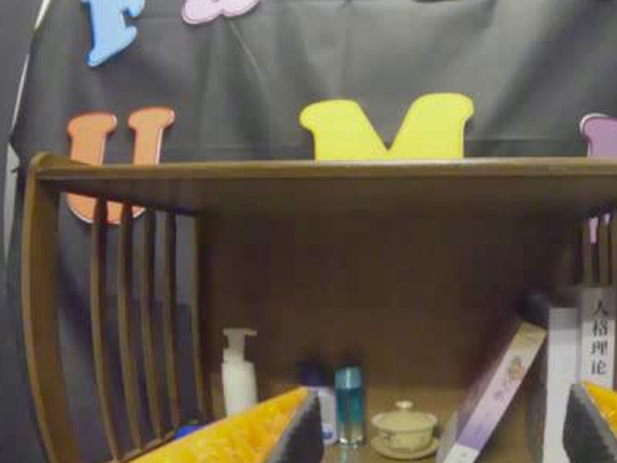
(1) How far back from the lens is point [138, 432], in cm? Digits only.
Solution: 56.1
(2) How far is the saucer near [406, 455] from where the picture was taken, in cm? Digits only.
Solution: 57.2
(3) Please report the distance between the lens and the leaning purple book near [490, 405]. Give it in cm. Digits only.
Solution: 47.6
(4) From the camera, how far is the small teal bottle near [349, 405], in cm? Digits only.
Solution: 64.2
(5) Work out how far point [264, 100] is from the camera's viewpoint. Give it in cm. Digits only.
Solution: 106.9
(6) Would you say point [259, 18] lies more than 250 cm from where the camera is? Return a boolean.
Solution: false
(7) From where this photo was taken, how far away is the white pump bottle near [238, 374], in cm? Digits only.
Solution: 64.3
(8) What depth would a depth sensor at the camera report for point [237, 433], in cm? Digits only.
Solution: 13.2
